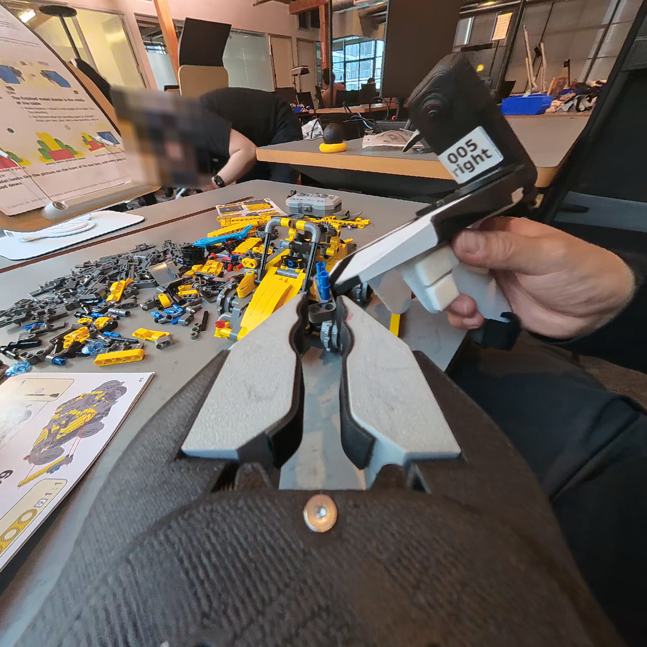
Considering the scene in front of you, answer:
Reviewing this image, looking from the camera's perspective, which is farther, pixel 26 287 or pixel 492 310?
pixel 26 287

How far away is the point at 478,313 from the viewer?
0.680 ft

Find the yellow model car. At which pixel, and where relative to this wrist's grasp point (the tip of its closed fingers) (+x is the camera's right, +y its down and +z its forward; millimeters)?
(273, 298), offset (-39, -5, 61)

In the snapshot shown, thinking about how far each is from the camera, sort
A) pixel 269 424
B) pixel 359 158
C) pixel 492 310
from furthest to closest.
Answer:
pixel 359 158
pixel 492 310
pixel 269 424

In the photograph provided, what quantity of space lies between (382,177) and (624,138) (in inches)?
24.54

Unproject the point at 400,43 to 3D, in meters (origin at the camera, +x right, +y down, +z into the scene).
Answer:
(0.278, -1.009, 0.979)

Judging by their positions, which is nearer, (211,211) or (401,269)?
(401,269)

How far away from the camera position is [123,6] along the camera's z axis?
4839mm

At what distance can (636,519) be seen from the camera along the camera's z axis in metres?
0.147

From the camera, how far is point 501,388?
10.18 inches

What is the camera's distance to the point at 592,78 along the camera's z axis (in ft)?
14.112

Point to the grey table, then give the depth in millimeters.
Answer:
[181,359], 246 millimeters

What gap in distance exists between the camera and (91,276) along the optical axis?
0.348 m

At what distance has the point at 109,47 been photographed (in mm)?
4875

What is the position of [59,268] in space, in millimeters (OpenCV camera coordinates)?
(-393, -82, 404)

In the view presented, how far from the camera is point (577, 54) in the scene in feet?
14.807

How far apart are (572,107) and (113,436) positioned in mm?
3260

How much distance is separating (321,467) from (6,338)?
1.151ft

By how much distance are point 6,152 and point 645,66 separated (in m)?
1.169
